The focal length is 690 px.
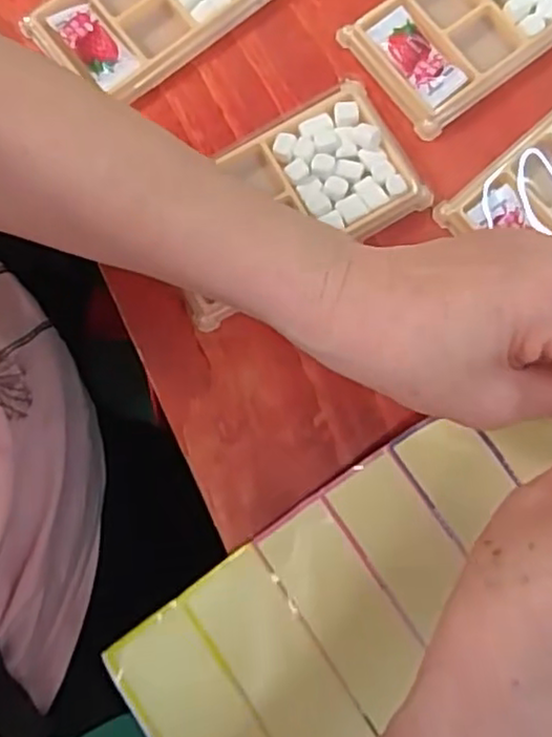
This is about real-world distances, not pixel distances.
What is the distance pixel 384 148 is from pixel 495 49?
0.300ft

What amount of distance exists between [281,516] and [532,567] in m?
0.154

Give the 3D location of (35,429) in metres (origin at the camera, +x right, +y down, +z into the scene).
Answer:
(-0.128, 0.027, 0.385)

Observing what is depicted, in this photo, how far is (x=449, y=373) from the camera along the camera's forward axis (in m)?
0.244

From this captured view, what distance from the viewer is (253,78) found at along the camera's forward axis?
0.366m

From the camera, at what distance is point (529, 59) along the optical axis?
0.350m

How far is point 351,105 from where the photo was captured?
1.137ft

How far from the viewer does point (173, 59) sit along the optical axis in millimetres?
359

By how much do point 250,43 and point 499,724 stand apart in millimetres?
328

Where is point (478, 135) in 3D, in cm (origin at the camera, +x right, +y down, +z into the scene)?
(11.0, -12.9, 35.7)

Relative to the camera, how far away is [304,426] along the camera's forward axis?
35.7cm

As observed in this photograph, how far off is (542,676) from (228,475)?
18.0 cm

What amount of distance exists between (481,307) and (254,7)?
9.19 inches

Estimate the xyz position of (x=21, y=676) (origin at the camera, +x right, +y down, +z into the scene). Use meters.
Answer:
(-0.131, 0.151, 0.402)

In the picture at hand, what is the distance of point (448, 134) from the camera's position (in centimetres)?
36.0

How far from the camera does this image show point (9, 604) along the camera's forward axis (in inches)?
14.90

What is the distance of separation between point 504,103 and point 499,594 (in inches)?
10.07

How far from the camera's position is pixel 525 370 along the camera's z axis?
259 millimetres
